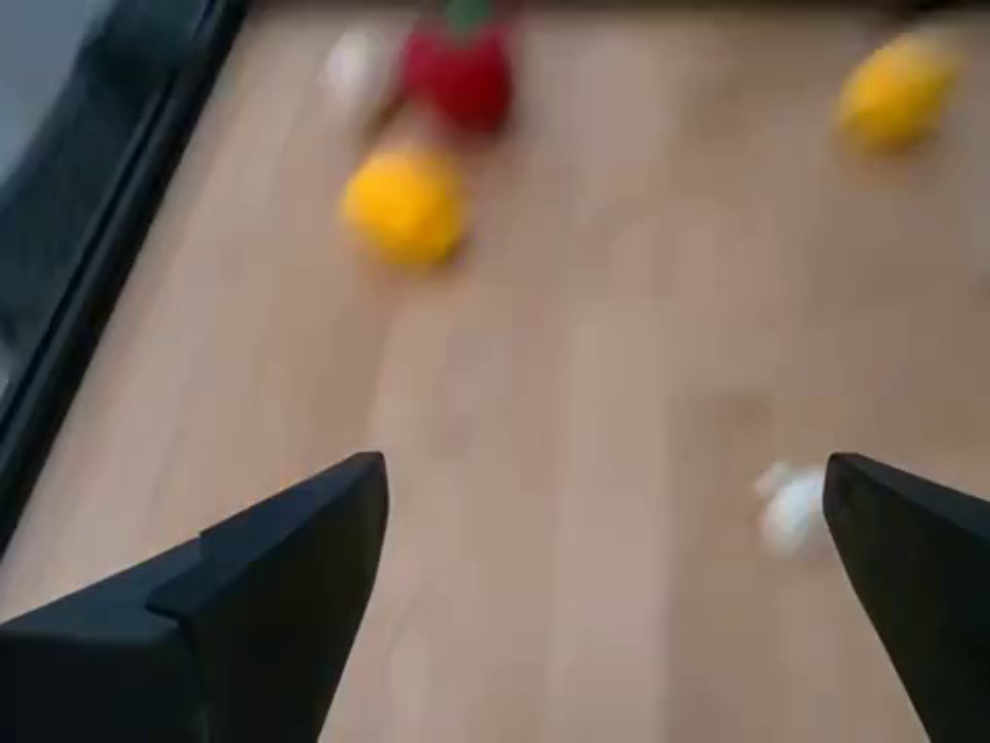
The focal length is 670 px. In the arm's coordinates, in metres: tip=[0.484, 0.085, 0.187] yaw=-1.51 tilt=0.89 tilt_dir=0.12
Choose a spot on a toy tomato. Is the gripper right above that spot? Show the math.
Toy tomato: pixel (454, 75)
Where the gripper would land: (606, 663)
Gap right in the picture: about -0.071 m
Gap up in the picture: about 0.283 m
Picture right, in the arm's axes = (cos(yaw), sin(yaw)) = (cos(-1.51), sin(-1.51)) = (0.061, -0.998)
Picture up, in the arm's axes = (-sin(yaw), cos(yaw)) = (0.998, 0.061)
Move = gap right * picture right + gap up * picture up = -0.071 * (0.061, -0.998) + 0.283 * (0.998, 0.061) = (0.278, 0.088) m
New position = tip + move = (0.484, 0.085) + (0.278, 0.088) = (0.762, 0.173) m
Distance to move = sqrt(0.278^2 + 0.088^2) = 0.292 m
Lined up (within 0.02 m)? 0.292 >= 0.02, so no
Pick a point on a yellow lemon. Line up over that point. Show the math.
Yellow lemon: pixel (401, 197)
Where the gripper would land: (606, 663)
Gap right in the picture: about -0.094 m
Gap up in the picture: about 0.205 m
Picture right, in the arm's axes = (cos(yaw), sin(yaw)) = (cos(-1.51), sin(-1.51)) = (0.061, -0.998)
Picture up, in the arm's axes = (-sin(yaw), cos(yaw)) = (0.998, 0.061)
Move = gap right * picture right + gap up * picture up = -0.094 * (0.061, -0.998) + 0.205 * (0.998, 0.061) = (0.199, 0.106) m
New position = tip + move = (0.484, 0.085) + (0.199, 0.106) = (0.683, 0.191) m
Distance to move = sqrt(0.199^2 + 0.106^2) = 0.225 m
Lined up to begin with (within 0.02 m)? 0.225 >= 0.02, so no
